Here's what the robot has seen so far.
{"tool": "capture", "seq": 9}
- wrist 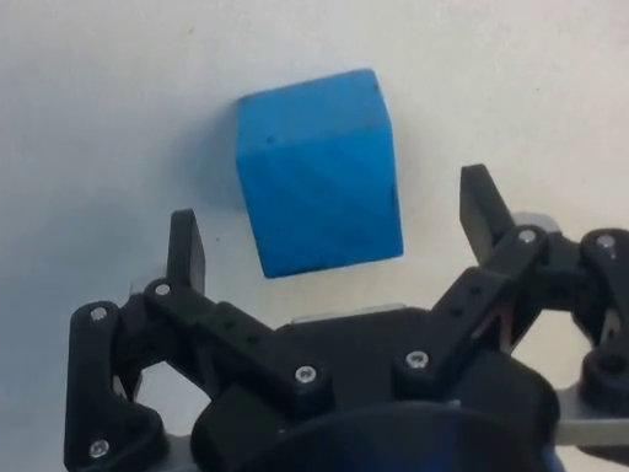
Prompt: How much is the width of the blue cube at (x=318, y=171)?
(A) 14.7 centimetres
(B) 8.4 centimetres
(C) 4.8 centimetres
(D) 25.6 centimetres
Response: (C)

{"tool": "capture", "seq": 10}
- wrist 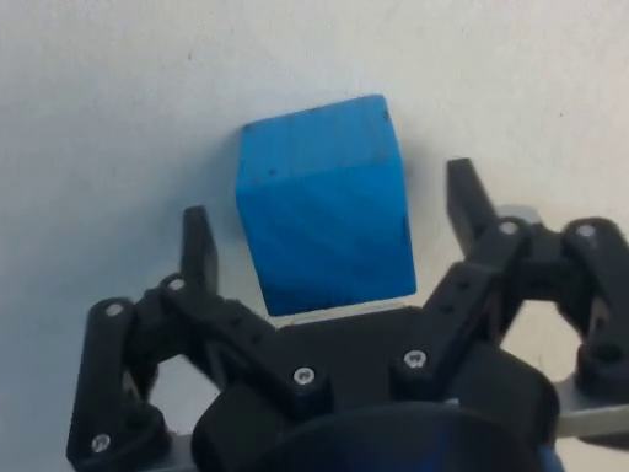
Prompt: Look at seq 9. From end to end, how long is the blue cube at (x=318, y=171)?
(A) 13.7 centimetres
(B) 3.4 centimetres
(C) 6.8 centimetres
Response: (C)

